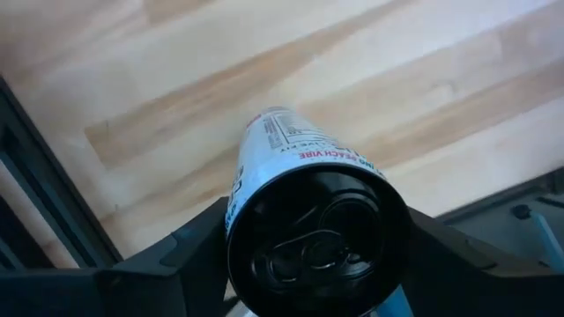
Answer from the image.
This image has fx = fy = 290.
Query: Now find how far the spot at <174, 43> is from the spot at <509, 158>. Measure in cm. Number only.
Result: 30
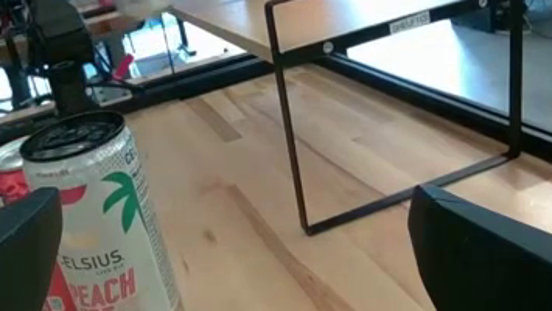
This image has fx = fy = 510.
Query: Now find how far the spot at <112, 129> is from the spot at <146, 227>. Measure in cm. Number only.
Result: 5
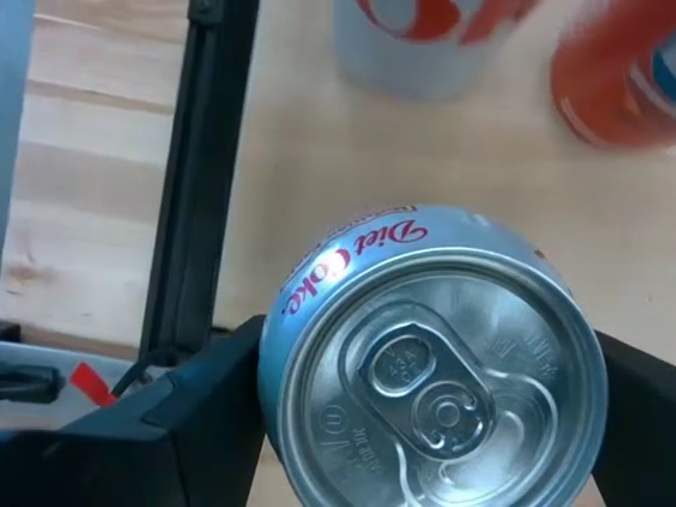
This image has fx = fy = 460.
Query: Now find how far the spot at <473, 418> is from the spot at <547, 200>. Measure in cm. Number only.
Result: 15
